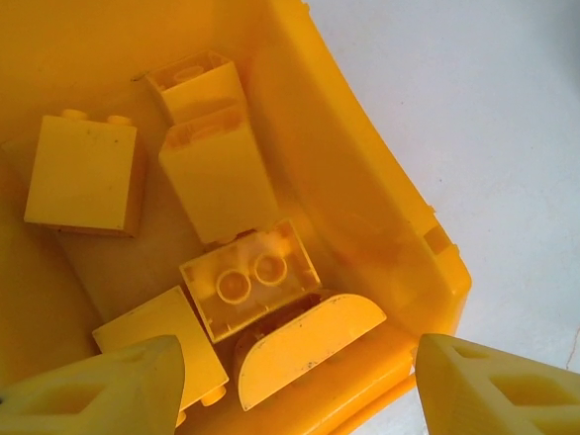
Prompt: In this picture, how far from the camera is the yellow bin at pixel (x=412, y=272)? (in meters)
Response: About 0.127 meters.

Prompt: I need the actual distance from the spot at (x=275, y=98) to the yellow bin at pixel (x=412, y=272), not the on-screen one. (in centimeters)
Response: About 8.0 centimeters.

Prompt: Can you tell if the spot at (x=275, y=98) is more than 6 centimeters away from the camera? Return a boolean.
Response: True

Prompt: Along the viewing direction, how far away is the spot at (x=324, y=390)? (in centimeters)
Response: It's about 14.3 centimeters away.

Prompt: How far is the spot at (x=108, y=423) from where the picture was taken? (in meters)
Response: Depth: 0.061 meters.

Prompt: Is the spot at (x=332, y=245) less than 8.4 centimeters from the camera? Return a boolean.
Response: False

